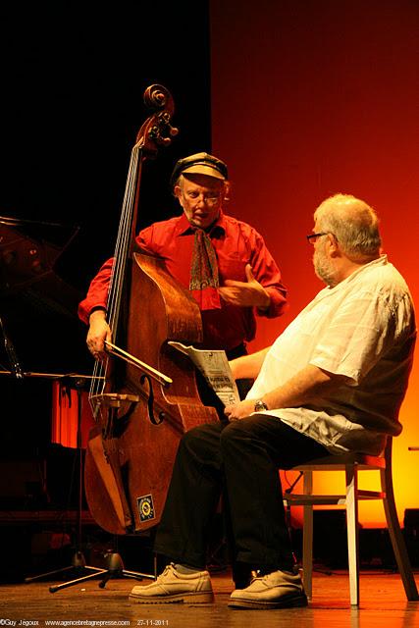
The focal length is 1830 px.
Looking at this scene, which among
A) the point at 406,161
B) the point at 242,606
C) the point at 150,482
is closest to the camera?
the point at 242,606

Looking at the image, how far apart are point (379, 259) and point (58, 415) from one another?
3.95 metres

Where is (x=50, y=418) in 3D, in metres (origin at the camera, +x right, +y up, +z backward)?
(-0.82, -0.54, -9.49)

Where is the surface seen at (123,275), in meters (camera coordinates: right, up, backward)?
(-0.30, 0.14, -6.45)

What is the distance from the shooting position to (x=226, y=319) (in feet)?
21.9

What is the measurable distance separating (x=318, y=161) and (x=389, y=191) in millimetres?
516

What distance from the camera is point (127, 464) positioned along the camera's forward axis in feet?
19.8

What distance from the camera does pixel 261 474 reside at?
505cm

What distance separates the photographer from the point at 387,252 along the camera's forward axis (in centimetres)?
1086

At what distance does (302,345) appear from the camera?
219 inches

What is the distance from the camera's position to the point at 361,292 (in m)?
5.27

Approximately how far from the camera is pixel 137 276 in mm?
6418

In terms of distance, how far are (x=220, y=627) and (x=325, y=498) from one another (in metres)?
1.66

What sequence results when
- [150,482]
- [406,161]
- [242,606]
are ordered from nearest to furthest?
1. [242,606]
2. [150,482]
3. [406,161]

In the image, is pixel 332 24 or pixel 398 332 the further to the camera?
pixel 332 24

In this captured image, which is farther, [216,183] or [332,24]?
[332,24]

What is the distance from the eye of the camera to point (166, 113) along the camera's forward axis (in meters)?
6.92

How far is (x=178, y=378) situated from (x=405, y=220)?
5.09 meters

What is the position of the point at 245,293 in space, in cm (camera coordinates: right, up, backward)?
(13, 7, -637)

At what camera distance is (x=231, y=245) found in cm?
686

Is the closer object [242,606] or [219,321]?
[242,606]

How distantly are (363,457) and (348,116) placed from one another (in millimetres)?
5936

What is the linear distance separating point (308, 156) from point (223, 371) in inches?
225
